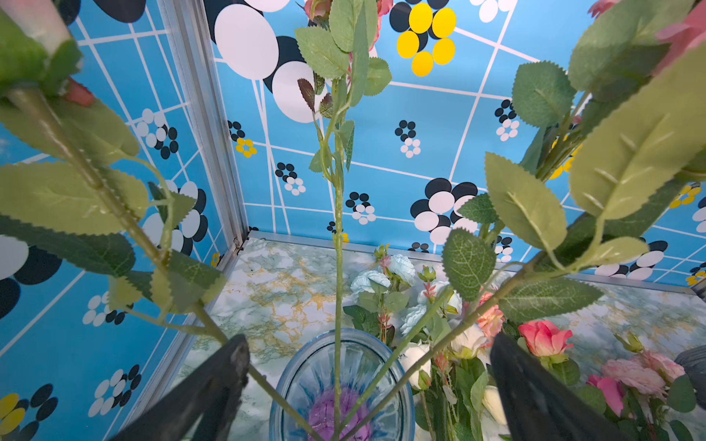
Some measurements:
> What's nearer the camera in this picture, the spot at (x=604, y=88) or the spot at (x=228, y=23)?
spot at (x=604, y=88)
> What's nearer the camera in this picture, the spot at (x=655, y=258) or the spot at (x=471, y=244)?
spot at (x=471, y=244)
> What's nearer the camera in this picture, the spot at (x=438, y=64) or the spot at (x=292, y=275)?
spot at (x=438, y=64)
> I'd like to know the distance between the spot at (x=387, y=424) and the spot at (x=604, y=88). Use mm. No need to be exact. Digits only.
249
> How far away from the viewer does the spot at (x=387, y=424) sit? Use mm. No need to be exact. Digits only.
193
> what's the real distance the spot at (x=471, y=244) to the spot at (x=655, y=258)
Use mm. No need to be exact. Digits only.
840
